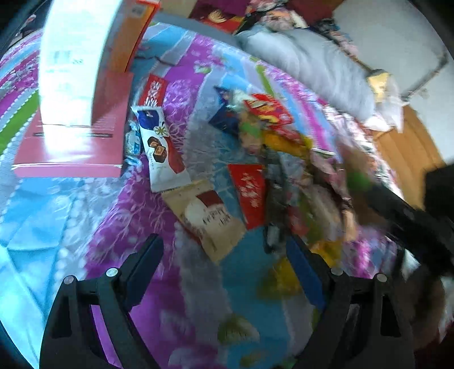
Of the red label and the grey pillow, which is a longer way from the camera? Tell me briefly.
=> It's the grey pillow.
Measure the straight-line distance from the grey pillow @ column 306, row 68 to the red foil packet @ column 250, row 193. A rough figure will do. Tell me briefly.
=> Roughly 0.82 m.
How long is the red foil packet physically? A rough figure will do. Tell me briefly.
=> Somewhere around 0.08 m.
